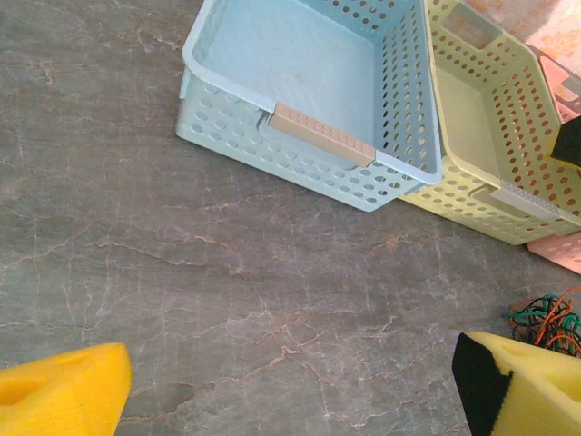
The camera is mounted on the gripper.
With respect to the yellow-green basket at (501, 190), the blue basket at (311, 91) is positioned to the left in the frame.
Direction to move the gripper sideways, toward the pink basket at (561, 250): right.
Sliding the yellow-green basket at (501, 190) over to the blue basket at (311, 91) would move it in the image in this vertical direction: up.
